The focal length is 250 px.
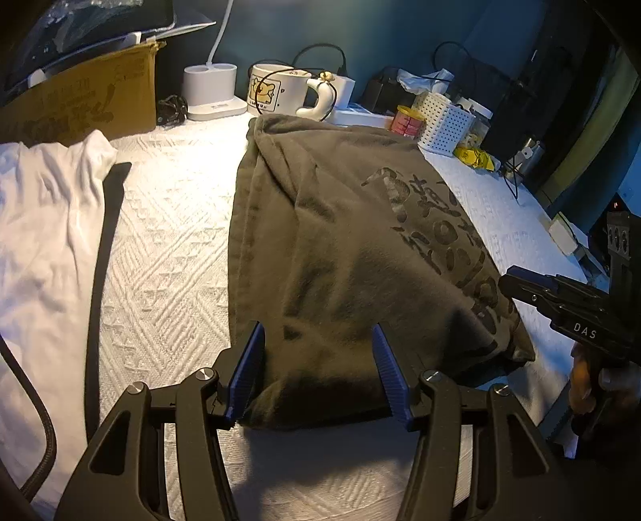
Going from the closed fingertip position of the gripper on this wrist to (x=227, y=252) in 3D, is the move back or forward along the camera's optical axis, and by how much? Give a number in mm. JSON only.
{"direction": "forward", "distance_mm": 35}

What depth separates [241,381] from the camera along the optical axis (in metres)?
0.08

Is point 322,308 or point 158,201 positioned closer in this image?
point 322,308

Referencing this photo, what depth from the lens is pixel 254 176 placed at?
0.20m

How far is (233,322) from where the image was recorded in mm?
135

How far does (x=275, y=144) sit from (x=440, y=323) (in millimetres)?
208

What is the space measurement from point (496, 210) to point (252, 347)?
443mm

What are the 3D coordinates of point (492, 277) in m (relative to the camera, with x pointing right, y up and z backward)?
(0.152, -0.010, -0.175)

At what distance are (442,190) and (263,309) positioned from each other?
0.766 feet

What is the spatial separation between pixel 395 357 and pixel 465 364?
8.0 cm

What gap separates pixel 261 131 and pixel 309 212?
5.36 inches

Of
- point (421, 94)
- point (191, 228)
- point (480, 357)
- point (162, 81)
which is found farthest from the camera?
point (421, 94)

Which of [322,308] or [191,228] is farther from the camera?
[191,228]

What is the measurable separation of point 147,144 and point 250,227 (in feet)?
0.65

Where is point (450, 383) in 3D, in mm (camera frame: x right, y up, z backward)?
(44, -40, -68)

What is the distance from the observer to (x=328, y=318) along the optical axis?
12.2cm

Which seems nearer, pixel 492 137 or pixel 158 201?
pixel 158 201

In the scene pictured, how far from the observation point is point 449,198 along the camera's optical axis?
24.2 cm

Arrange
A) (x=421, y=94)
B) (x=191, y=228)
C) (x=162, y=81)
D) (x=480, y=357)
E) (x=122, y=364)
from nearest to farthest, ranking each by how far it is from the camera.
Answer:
(x=122, y=364) → (x=480, y=357) → (x=191, y=228) → (x=162, y=81) → (x=421, y=94)

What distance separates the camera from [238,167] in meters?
0.22

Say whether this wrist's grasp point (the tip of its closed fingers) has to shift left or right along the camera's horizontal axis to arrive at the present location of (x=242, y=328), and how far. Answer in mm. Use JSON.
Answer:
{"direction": "left", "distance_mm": 42}

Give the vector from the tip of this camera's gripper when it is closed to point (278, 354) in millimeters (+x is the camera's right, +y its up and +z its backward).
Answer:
(-19, -8, 18)

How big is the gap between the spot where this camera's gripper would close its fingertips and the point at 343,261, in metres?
0.04

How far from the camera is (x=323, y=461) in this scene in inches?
4.08

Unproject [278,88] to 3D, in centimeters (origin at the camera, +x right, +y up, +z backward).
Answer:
(-5.8, 25.3, -28.3)

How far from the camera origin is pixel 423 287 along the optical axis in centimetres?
12.9

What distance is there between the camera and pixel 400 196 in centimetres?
22.0
